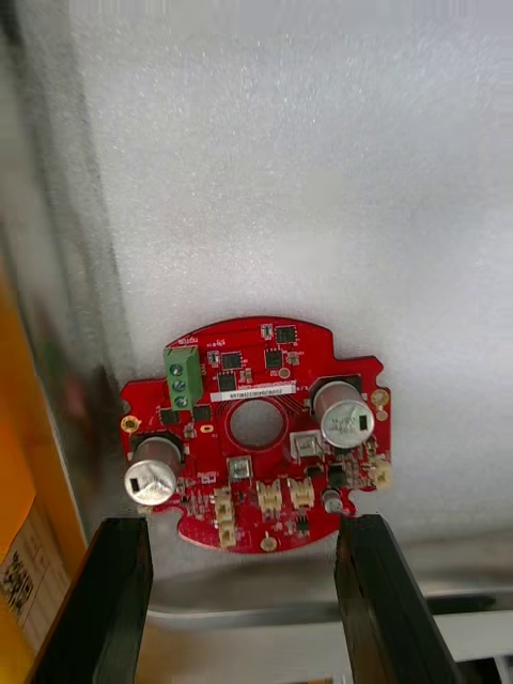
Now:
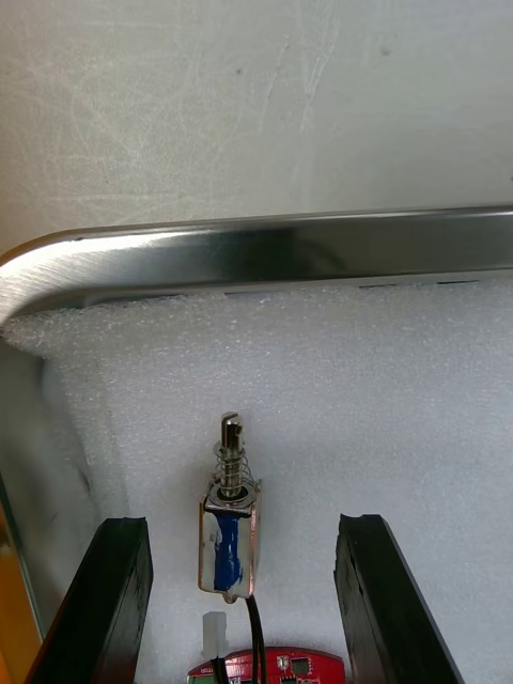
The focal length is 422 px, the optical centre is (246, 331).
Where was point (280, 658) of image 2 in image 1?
[264, 327]
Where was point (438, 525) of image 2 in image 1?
[440, 153]
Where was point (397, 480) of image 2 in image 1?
[396, 84]
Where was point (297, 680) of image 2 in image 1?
[282, 352]
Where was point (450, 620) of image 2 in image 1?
[446, 286]
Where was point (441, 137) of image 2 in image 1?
out of view
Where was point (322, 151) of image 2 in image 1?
out of view
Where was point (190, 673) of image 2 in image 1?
[167, 347]
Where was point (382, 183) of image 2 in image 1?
out of view
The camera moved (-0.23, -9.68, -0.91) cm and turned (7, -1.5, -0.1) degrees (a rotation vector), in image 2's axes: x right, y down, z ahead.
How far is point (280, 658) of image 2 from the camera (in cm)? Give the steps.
In image 1: (264, 327)
Lens distortion: too large to triangulate
Depth: about 14.2 cm
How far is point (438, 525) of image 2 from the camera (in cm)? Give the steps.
In image 1: (440, 153)
Lens distortion: small
Corrected for the turn = (440, 153) rotated by (-7, 1.5, 0.1) degrees = (445, 210)
Shift in y = 210 - 525 = -315 px
Pixels from centre = 210 - 331 = -121 px
Depth = (focal length * move down - pixels from centre * move ahead) / shift = (422 * (-9.68) - (-121) * (-0.91)) / (-315) = (-4084.96 - 110.11) / (-315) = -4195.07 / (-315) = 13.3 cm
